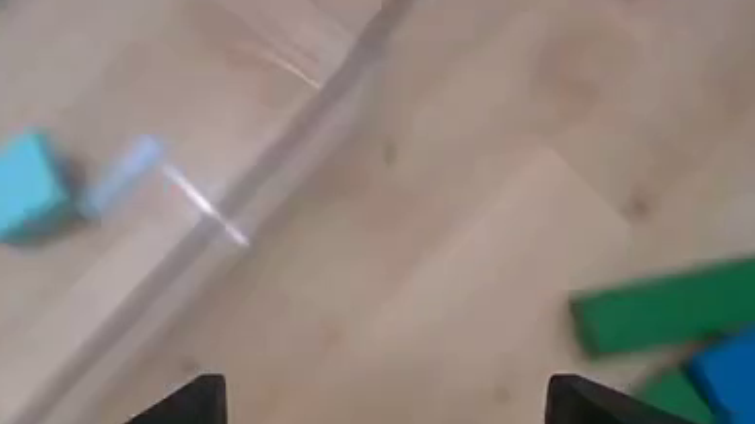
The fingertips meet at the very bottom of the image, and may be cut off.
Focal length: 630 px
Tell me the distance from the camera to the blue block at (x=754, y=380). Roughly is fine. 9 inches.
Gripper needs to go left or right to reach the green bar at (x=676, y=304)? Right.
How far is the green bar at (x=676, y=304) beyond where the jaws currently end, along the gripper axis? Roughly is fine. 5 inches.
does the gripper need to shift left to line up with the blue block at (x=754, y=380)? No.
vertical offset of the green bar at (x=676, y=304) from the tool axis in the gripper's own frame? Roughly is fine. Down 1 inch.
